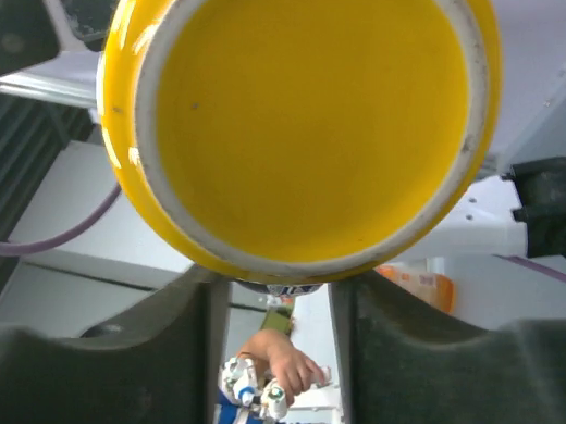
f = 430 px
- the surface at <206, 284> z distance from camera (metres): 0.10
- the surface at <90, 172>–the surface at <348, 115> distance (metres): 3.12
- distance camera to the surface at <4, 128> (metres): 2.45
